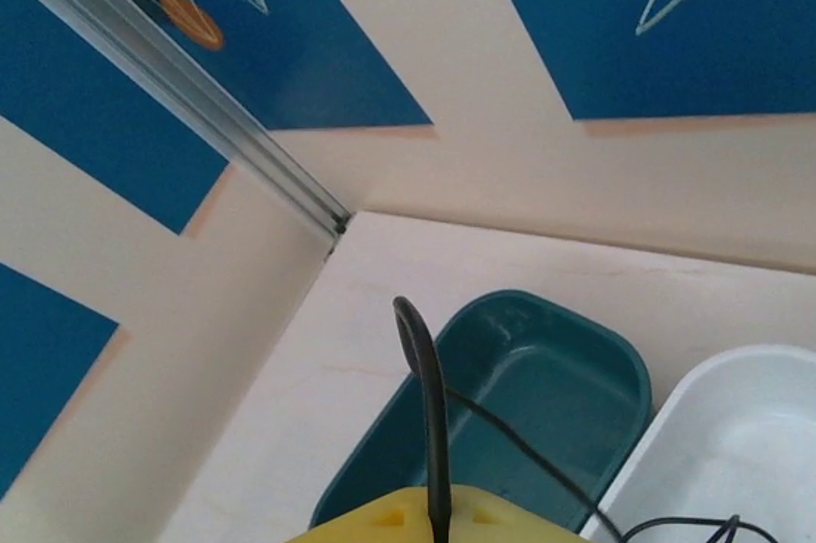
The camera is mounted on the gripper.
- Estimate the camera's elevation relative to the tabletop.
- 37.4 centimetres
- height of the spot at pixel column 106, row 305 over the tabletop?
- 14.7 centimetres
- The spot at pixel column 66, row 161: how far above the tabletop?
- 24.9 centimetres
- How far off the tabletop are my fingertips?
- 29.1 centimetres
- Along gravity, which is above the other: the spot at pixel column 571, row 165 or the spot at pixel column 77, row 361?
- the spot at pixel column 77, row 361
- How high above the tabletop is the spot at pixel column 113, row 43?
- 27.8 centimetres
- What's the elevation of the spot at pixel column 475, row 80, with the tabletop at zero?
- 16.7 centimetres
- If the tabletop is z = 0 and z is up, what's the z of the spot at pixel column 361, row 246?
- 0.0 centimetres
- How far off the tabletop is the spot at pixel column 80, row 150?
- 24.5 centimetres
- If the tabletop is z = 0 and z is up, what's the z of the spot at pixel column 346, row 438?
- 0.0 centimetres
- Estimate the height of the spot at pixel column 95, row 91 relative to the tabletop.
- 26.4 centimetres
